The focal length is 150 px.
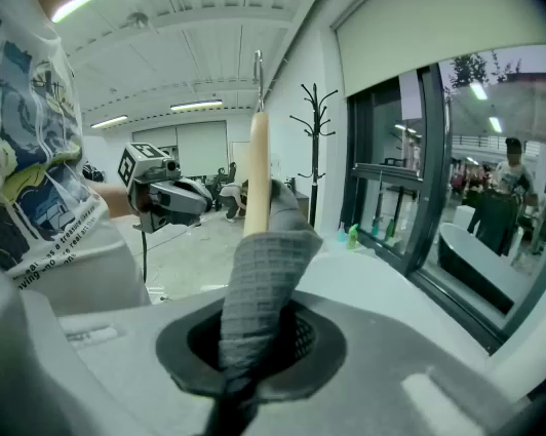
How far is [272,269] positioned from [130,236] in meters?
3.314

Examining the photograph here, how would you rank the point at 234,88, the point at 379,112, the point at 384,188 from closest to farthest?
the point at 379,112
the point at 384,188
the point at 234,88

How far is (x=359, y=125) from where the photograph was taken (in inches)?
44.76

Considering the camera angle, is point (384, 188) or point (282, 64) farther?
point (282, 64)

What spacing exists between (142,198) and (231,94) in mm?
4179

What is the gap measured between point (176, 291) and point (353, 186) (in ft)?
6.518

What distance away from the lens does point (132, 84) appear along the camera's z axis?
1573 millimetres

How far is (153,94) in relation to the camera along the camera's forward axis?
7.153ft

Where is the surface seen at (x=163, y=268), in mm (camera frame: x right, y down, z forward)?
(-1292, 631, 1568)

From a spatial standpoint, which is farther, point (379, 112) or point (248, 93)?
point (248, 93)

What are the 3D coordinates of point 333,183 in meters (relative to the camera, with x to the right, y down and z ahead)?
(0.553, -0.312, 1.360)

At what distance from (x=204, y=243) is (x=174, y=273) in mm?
699

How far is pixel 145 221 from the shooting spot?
0.712 ft

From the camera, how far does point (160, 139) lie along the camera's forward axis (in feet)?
12.091

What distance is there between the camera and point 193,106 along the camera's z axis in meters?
2.647

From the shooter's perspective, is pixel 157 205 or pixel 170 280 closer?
pixel 157 205

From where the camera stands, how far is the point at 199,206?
21.3cm

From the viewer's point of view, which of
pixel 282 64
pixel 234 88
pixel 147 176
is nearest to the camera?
pixel 147 176

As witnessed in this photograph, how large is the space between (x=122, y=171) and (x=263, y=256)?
29.2 centimetres

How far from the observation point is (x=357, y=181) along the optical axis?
4.426ft

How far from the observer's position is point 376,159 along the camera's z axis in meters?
1.090

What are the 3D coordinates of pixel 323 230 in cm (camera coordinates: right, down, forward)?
(50.2, 12.5, 151.1)

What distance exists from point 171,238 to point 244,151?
10.843 ft
